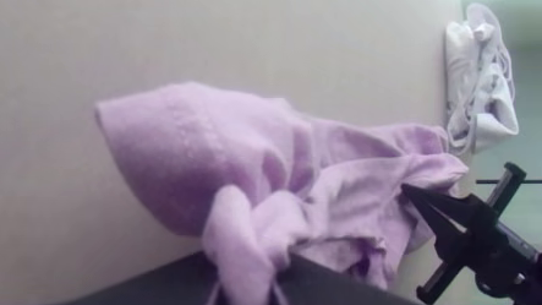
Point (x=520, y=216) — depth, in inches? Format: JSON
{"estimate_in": 63.8}
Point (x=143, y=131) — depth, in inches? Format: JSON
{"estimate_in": 3.8}
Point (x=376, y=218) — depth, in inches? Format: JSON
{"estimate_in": 13.6}
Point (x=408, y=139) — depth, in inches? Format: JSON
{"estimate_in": 17.1}
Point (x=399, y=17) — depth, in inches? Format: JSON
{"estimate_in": 18.8}
